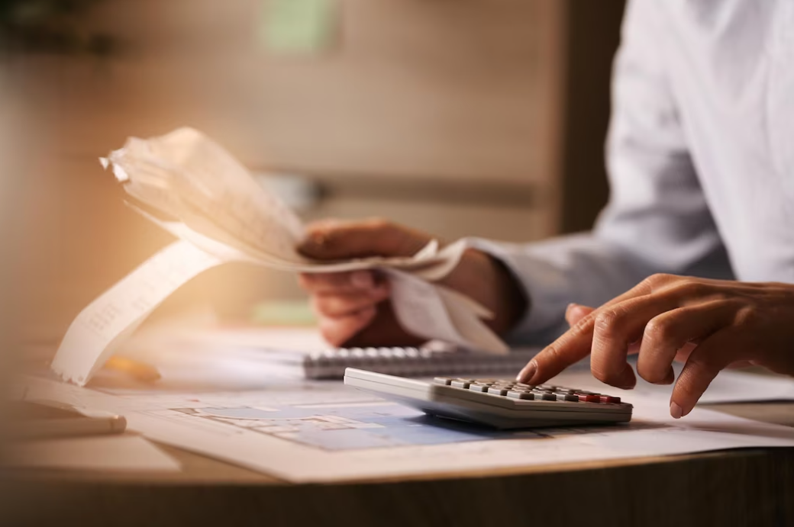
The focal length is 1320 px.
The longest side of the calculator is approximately 17.1 centimetres.
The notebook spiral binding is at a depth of 104.5 centimetres.
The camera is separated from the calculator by 77.0 centimetres.
